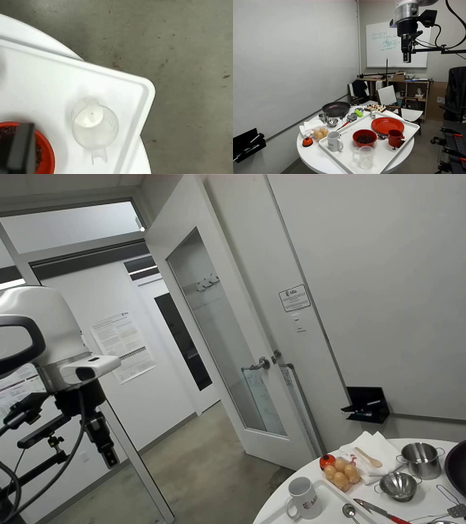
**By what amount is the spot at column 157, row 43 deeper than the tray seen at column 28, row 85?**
0.85 m

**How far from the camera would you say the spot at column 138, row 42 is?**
1.52 m

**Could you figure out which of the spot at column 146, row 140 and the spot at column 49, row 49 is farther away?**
the spot at column 146, row 140

